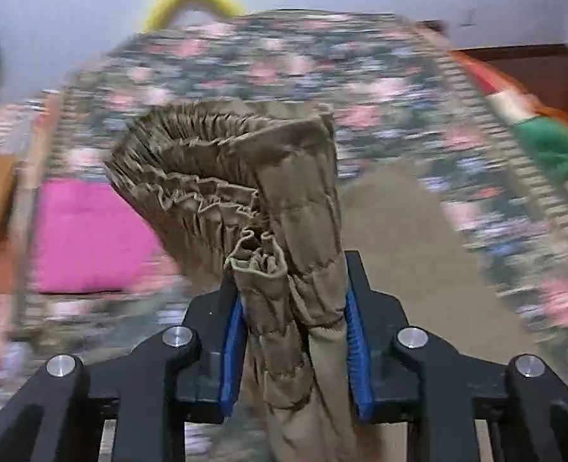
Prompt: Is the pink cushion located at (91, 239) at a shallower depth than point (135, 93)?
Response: yes

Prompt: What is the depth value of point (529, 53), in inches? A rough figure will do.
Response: 68 in

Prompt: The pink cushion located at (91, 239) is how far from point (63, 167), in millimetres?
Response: 165 mm

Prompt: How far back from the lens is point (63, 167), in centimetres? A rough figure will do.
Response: 53 cm

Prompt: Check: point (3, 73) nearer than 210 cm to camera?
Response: yes

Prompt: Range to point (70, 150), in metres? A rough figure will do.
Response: 0.55 m

